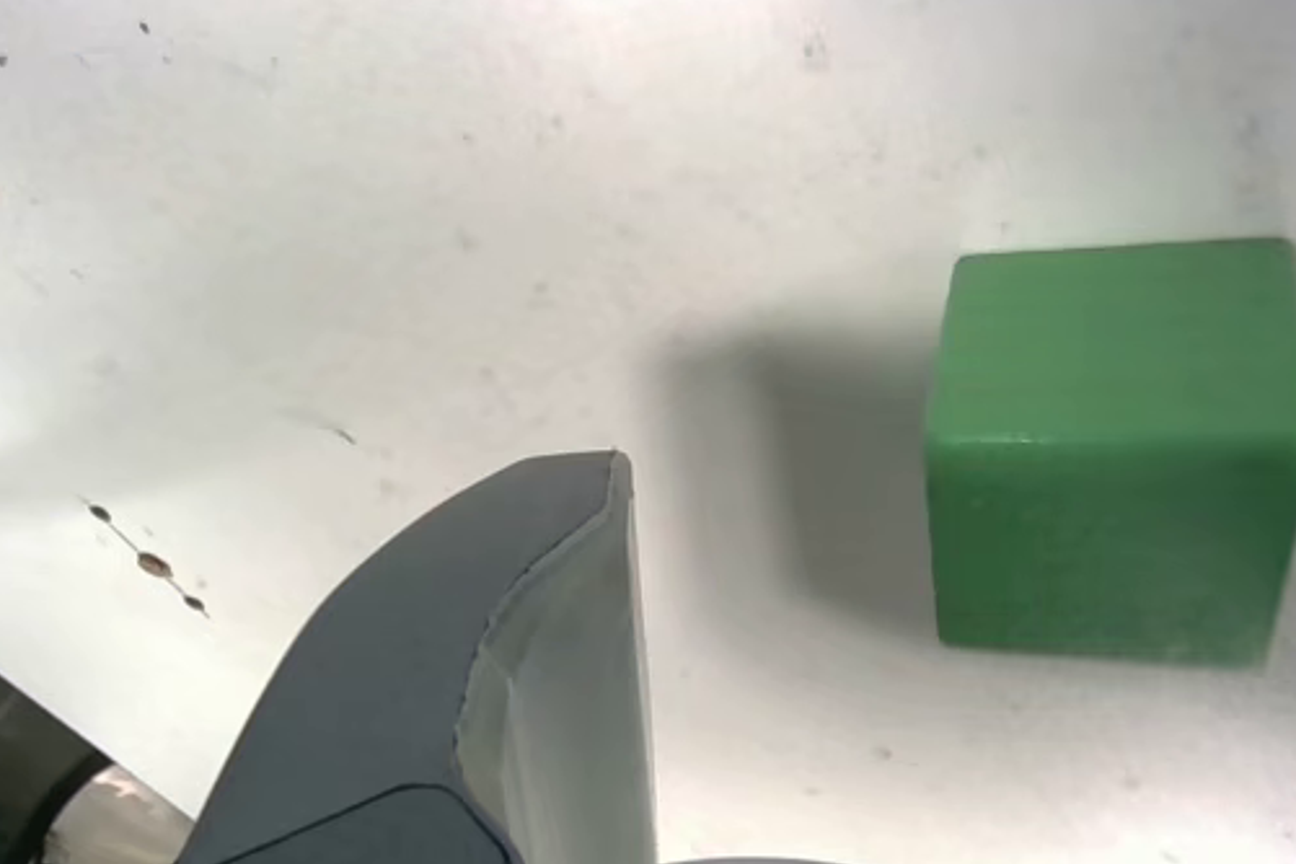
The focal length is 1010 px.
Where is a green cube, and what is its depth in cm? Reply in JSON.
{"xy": [1121, 448], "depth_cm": 10.6}
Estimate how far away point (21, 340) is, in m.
0.225
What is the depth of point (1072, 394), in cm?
11.2
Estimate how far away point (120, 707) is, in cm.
37.5
